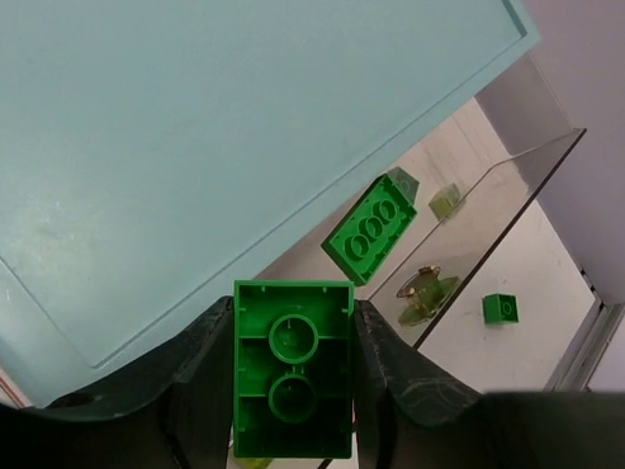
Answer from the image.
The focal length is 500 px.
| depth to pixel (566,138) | 0.326 m |
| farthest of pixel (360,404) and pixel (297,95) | Pixel (297,95) |
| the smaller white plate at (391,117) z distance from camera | Can't see any smaller white plate |
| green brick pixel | (293,383) |
